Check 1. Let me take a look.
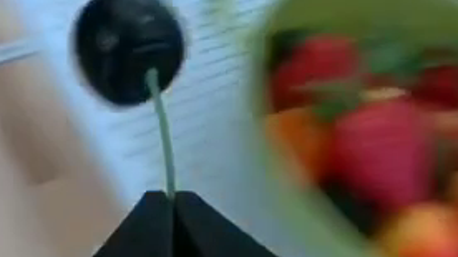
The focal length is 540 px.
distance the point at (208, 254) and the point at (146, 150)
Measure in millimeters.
~172 millimeters
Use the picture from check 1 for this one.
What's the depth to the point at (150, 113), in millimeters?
~257 millimeters
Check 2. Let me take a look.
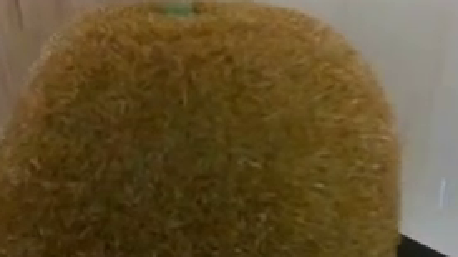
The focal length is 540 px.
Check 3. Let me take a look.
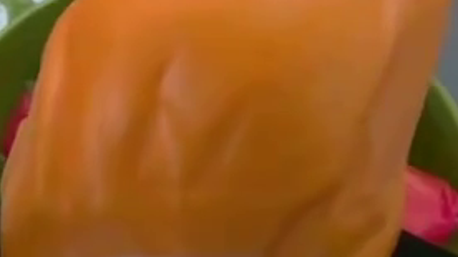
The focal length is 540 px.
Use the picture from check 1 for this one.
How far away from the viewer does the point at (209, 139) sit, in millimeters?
~262 millimeters
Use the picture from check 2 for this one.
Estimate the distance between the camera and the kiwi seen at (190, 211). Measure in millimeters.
~67 millimeters
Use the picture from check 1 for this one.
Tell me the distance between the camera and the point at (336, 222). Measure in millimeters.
~193 millimeters
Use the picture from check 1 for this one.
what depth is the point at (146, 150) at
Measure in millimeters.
~246 millimeters
